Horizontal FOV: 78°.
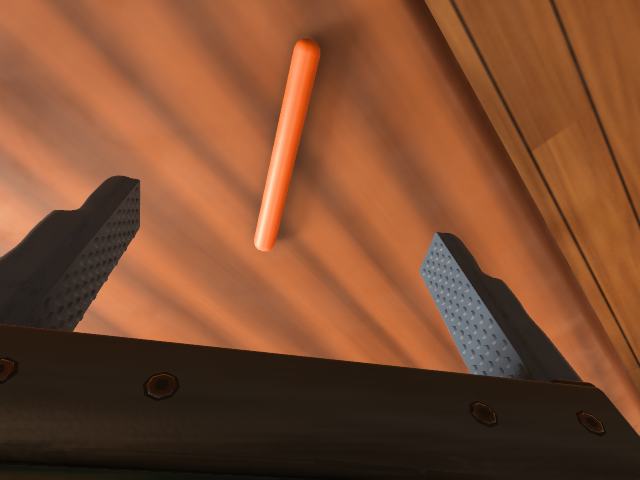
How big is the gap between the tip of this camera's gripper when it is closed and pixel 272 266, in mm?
132

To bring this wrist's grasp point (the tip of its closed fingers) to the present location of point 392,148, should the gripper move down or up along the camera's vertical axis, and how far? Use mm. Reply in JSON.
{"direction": "up", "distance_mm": 52}

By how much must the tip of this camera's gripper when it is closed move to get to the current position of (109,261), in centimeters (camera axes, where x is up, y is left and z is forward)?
(-1.0, 5.2, -3.4)

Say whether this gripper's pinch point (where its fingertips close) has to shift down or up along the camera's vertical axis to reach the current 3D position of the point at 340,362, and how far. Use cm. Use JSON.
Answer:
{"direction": "down", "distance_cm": 2.5}

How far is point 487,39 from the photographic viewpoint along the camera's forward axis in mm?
660

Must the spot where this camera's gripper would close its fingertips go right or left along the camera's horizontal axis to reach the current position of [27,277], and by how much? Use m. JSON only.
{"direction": "left", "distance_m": 0.052}

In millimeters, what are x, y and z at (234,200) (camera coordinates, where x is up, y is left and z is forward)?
(25, 54, 252)

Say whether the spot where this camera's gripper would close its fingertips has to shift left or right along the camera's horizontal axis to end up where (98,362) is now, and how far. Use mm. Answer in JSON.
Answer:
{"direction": "left", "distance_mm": 21}

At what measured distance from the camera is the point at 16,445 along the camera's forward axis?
0.045 meters

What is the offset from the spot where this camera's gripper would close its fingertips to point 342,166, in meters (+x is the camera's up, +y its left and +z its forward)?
(0.042, -0.024, 0.094)

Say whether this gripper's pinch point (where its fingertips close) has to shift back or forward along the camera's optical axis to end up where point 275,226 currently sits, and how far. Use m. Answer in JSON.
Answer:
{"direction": "forward", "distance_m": 0.098}

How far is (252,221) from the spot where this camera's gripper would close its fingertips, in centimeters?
11.4

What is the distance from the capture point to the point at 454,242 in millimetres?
150

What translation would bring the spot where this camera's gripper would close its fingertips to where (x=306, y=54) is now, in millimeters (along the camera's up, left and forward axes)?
(90, -4, 48)

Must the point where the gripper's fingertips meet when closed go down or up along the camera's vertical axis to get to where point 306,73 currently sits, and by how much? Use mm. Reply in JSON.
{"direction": "up", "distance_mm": 82}

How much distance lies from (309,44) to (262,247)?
12.2 centimetres

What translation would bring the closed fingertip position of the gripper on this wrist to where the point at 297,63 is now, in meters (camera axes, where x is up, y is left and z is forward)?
(0.086, 0.001, 0.051)

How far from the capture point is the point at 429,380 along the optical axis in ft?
0.224
